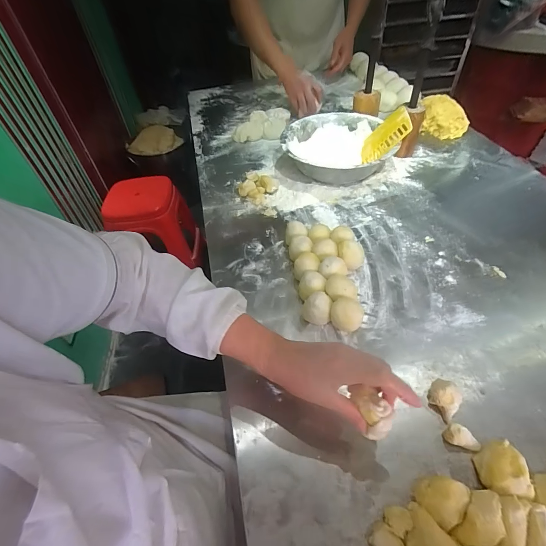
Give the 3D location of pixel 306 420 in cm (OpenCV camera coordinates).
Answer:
(4.5, 19.9, 42.6)

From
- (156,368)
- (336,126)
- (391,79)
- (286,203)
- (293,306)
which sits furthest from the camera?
(156,368)

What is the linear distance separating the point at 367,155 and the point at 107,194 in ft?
3.92

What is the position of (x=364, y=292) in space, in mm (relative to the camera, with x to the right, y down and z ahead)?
(160, 34, 556)

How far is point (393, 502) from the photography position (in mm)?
360

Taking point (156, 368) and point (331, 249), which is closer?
point (331, 249)

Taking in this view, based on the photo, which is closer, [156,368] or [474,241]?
[474,241]

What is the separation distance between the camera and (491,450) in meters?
0.37

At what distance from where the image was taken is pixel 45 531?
0.17m

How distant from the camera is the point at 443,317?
0.51m

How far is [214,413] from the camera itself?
530 millimetres

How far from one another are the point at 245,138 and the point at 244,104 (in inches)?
12.23

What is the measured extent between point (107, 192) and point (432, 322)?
1534 millimetres

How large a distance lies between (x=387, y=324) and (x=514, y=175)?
1.832ft

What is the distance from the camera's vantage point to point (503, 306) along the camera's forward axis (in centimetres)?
51.7

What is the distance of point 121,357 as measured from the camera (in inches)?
55.97

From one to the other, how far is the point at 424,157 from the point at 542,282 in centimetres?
44.0

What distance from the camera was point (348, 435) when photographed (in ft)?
1.33

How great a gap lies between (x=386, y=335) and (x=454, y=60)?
184.3 cm

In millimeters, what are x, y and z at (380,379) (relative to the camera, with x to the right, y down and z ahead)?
(107, 106, 314)

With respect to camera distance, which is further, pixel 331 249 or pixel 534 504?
pixel 331 249

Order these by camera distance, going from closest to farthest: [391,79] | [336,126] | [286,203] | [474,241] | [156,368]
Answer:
[474,241], [286,203], [336,126], [391,79], [156,368]

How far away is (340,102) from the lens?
44.47 inches
